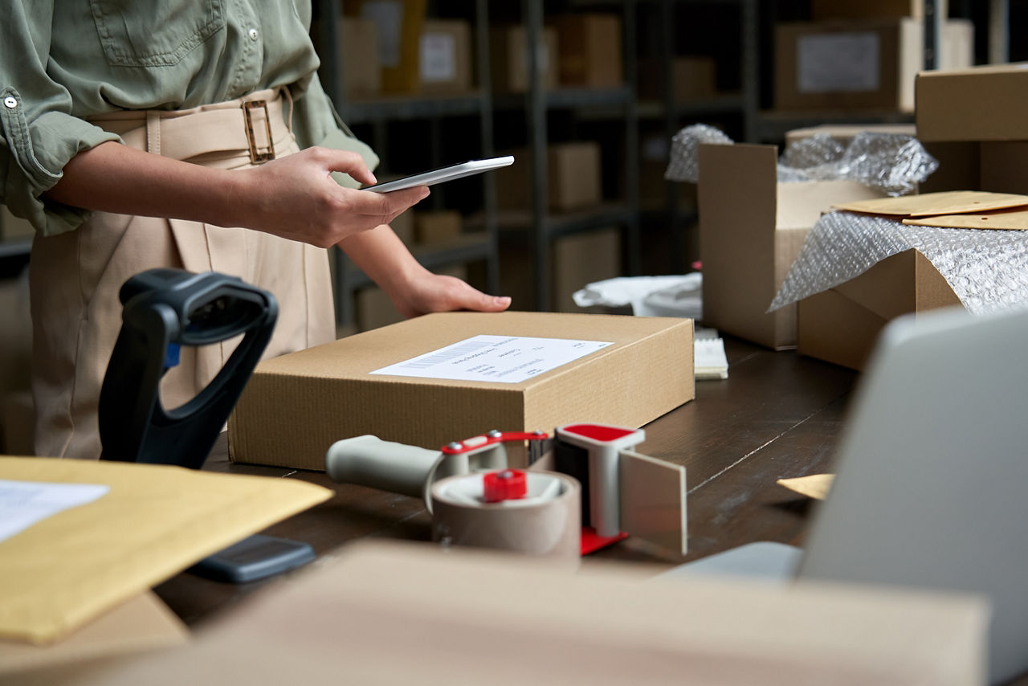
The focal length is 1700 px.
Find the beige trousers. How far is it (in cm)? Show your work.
Pixel: (162, 242)
Edges: (36, 451), (286, 100)
Size in the image = sqrt((286 - 36)^2 + (451 - 100)^2) = 431 px
True size: about 45.2 cm
Distance from the camera = focal length * true size / size in the image = 1700 * 45.2 / 431 = 178.3 cm
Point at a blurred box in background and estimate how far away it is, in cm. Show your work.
Pixel: (755, 238)
Edges: (744, 336), (767, 145)
Size in the image = sqrt((767 - 744)^2 + (336 - 145)^2) = 192 px
True size: about 22.1 cm
Distance from the camera = focal length * true size / size in the image = 1700 * 22.1 / 192 = 195.7 cm
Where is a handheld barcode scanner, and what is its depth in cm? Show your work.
Pixel: (206, 411)
Edges: (164, 270), (231, 581)
Size in the image = sqrt((231 - 164)^2 + (581 - 270)^2) = 318 px
True size: about 23.1 cm
Distance from the camera = focal length * true size / size in the image = 1700 * 23.1 / 318 = 123.5 cm
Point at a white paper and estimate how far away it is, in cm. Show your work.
Pixel: (495, 359)
Edges: (373, 371), (612, 345)
Size in the image = sqrt((612 - 373)^2 + (371 - 345)^2) = 240 px
True size: about 21.0 cm
Distance from the camera = focal length * true size / size in the image = 1700 * 21.0 / 240 = 148.8 cm
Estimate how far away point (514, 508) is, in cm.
115.9
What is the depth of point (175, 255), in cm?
178.5
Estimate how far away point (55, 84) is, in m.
1.650
